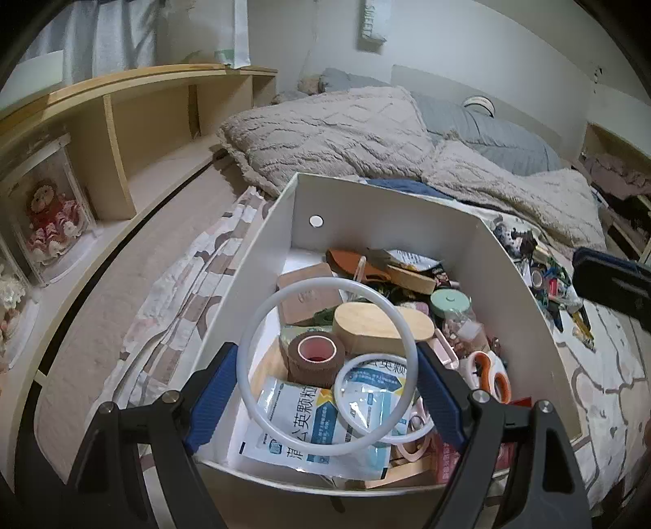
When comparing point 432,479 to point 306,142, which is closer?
point 432,479

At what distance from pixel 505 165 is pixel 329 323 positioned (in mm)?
1025

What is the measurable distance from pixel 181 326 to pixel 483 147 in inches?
43.01

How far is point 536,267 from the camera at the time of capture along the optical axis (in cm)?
34.8

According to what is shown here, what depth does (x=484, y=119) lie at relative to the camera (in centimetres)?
71.5

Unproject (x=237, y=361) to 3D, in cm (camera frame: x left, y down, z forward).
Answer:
(3.8, 3.7, 10.3)

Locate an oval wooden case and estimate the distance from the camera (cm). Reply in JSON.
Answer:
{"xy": [381, 328], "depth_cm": 19.7}

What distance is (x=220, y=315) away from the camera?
125 millimetres

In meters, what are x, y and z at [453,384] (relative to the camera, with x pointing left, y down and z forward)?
(-0.046, 0.038, 0.075)

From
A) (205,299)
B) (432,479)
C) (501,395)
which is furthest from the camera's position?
(205,299)

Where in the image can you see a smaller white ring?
(376, 397)

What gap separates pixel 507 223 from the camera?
0.474 meters

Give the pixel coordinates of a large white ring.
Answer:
(326, 366)

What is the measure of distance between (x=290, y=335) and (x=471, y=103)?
1.193 meters

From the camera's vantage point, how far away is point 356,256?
1.064 ft

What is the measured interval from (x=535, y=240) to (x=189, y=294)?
20.64 inches

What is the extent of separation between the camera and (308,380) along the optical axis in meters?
0.172

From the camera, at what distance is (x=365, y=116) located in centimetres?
61.0

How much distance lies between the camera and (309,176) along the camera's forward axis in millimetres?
290

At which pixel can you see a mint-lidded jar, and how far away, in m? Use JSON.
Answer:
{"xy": [450, 302], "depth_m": 0.257}

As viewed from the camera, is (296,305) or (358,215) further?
(358,215)
